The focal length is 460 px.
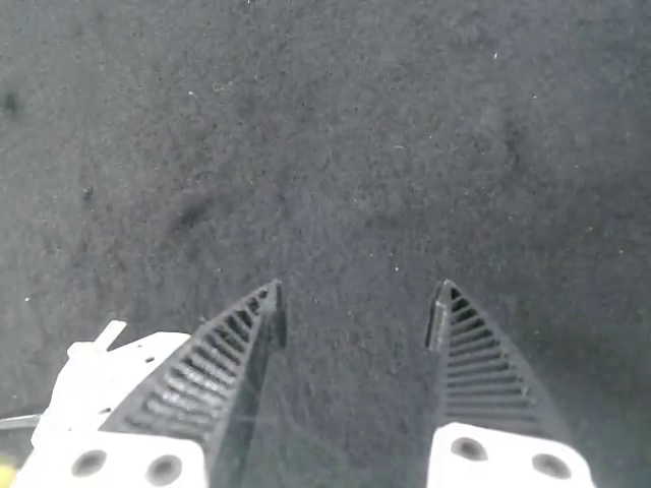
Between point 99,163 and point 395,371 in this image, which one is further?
point 99,163

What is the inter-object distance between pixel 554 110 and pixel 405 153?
49mm

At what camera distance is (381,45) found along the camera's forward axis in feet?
0.577

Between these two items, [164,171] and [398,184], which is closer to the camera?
[398,184]

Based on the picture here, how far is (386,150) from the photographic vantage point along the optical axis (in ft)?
0.553

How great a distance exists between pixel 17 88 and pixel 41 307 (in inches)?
4.55

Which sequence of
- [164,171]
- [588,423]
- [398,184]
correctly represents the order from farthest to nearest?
[164,171]
[398,184]
[588,423]

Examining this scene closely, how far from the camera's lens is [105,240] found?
0.204 metres

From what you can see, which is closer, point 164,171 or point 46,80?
point 164,171

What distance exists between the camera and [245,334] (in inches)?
4.29

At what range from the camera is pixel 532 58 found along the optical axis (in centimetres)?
15.6

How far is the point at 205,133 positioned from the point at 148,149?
0.096 feet

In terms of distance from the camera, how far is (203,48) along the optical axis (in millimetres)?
202

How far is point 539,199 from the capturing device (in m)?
0.149

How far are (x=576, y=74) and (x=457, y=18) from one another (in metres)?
0.046

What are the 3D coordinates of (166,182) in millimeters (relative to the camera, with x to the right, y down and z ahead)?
(-66, -23, 198)

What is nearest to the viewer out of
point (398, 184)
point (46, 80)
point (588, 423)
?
point (588, 423)

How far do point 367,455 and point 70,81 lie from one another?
21.5cm

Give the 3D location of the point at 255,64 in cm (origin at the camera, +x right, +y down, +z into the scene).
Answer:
(-2.7, -7.2, 19.3)

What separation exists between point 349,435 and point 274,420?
0.028 meters

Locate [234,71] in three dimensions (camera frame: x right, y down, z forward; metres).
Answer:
(-0.036, -0.070, 0.196)

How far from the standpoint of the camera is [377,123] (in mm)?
171

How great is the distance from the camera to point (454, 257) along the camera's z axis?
15.5cm
